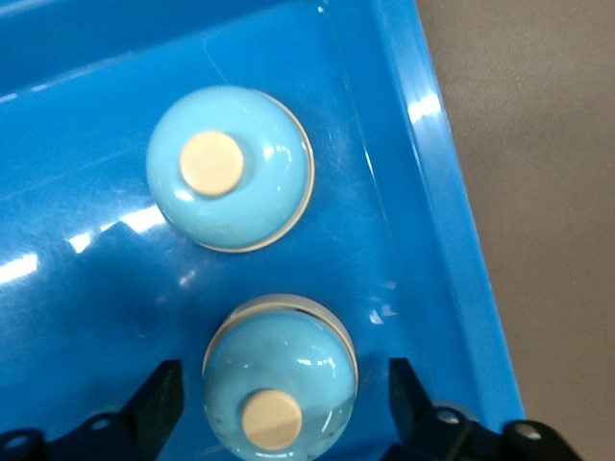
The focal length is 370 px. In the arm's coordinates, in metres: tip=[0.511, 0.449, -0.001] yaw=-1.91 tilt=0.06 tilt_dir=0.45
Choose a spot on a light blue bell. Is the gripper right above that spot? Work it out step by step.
Light blue bell: pixel (278, 360)
Spot straight below the gripper: (285, 367)
Error right in the image ≈ 0.002 m
Error up in the image ≈ 0.019 m
Image right, in the arm's axes = (cos(yaw), sin(yaw)) = (cos(-1.91), sin(-1.91)) = (-0.333, -0.943)
Image up, in the arm's axes = (-sin(yaw), cos(yaw)) = (0.943, -0.333)
Move = error right × image right + error up × image up = 0.002 × (-0.333, -0.943) + 0.019 × (0.943, -0.333) = (0.017, -0.008) m
Target = tip + move = (0.511, 0.449) + (0.017, -0.008) = (0.528, 0.441) m
Length of the move = √(0.017² + (-0.008)²) = 0.019 m
Lined up (within 0.02 m)? 0.019 < 0.02, so yes
